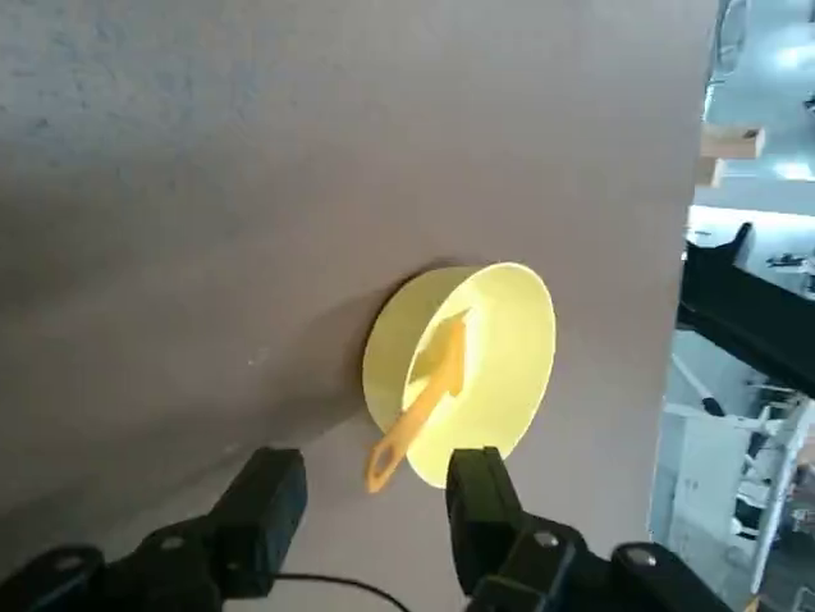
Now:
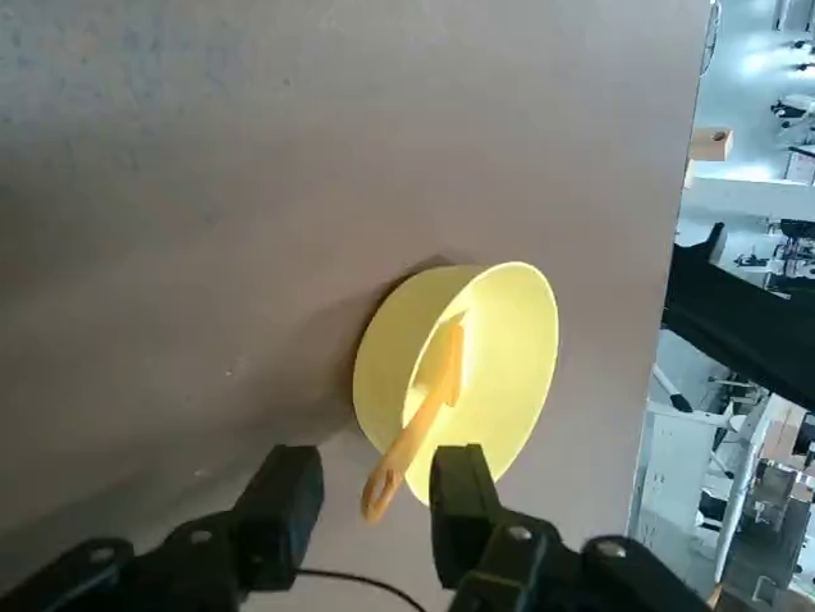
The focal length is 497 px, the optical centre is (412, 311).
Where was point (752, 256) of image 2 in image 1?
[788, 255]
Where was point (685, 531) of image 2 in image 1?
[719, 540]
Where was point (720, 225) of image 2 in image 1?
[747, 226]
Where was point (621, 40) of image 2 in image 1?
[620, 51]
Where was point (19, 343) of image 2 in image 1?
[77, 334]
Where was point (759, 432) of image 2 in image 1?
[796, 437]
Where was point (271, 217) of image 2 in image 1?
[286, 225]
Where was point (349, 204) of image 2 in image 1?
[356, 212]
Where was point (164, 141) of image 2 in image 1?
[193, 163]
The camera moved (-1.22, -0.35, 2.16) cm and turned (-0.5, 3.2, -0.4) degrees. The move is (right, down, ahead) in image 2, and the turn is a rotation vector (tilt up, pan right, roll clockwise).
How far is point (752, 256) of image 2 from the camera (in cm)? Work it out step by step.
Match in image 1: (788, 255)
Lens distortion: small
Corrected for the turn = (788, 255) rotated by (0.5, -3.2, 0.4) degrees = (747, 255)
Disparity in x = 747 - 752 = -5 px, too small to triangulate
Estimated depth ≈ 176.7 cm
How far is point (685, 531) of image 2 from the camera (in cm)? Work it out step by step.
Match in image 1: (719, 540)
Lens distortion: small
Corrected for the turn = (719, 540) rotated by (0.5, -3.2, 0.4) degrees = (679, 530)
Disparity in x = 679 - 685 = -6 px, too small to triangulate
Estimated depth ≈ 234.4 cm
